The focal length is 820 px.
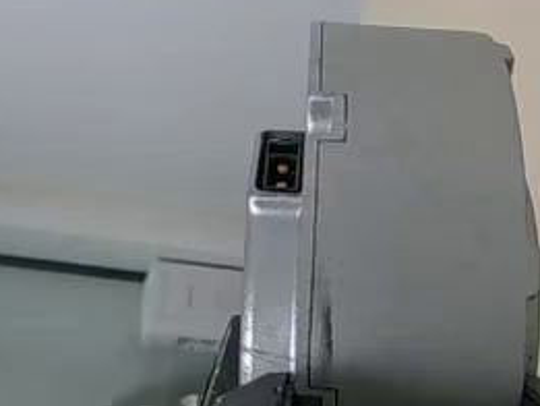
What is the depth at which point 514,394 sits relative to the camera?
0.088 m

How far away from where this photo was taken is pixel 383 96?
4.30 inches

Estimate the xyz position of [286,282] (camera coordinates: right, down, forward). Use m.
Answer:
(0.002, 0.010, 0.099)

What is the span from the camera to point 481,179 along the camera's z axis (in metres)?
0.100

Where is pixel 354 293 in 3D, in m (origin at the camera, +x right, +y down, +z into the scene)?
(0.010, 0.010, 0.092)

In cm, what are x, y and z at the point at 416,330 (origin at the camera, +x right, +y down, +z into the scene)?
(1.6, 1.4, 9.0)

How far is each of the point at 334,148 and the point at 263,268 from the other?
17mm

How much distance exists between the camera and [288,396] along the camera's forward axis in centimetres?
8.6

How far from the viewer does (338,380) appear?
9.0cm

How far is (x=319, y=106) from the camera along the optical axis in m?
0.107

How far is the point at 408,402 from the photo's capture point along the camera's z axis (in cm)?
8.9

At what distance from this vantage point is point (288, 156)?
0.109 m

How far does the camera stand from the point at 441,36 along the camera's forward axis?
0.391ft
